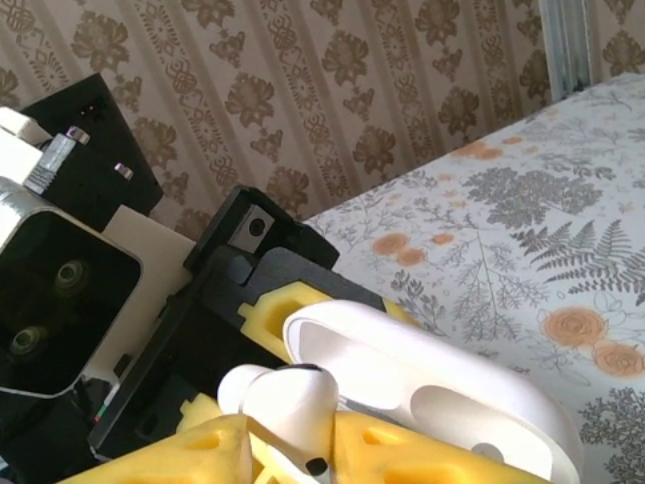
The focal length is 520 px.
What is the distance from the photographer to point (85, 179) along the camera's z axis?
0.123m

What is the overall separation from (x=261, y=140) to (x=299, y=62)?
115mm

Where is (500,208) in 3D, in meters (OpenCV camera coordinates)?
(0.182, -0.034, 0.550)

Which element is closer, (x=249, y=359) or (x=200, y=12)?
(x=249, y=359)

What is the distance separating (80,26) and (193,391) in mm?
594

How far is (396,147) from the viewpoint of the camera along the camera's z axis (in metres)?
0.777

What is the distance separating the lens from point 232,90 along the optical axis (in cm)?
67.1

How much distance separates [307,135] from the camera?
727 millimetres

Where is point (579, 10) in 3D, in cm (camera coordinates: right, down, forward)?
(36.2, -32.9, 75.6)

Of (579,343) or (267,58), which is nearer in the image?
(579,343)

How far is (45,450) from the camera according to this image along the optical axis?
0.386 metres

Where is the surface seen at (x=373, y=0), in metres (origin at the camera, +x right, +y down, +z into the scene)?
(0.067, -0.318, 0.689)

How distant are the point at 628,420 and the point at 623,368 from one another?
41 millimetres

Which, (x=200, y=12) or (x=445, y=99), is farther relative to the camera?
(x=445, y=99)

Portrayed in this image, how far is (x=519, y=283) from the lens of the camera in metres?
0.442

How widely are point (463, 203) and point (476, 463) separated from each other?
0.535 m

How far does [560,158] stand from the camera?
0.598 metres

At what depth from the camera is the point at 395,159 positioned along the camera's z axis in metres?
0.783

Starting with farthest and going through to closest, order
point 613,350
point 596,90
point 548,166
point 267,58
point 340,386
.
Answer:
1. point 596,90
2. point 267,58
3. point 548,166
4. point 613,350
5. point 340,386

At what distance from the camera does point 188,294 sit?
0.500 feet

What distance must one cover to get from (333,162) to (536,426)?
0.687 meters

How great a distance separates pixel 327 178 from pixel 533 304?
0.403 meters

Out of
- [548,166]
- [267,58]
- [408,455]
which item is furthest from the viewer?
[267,58]
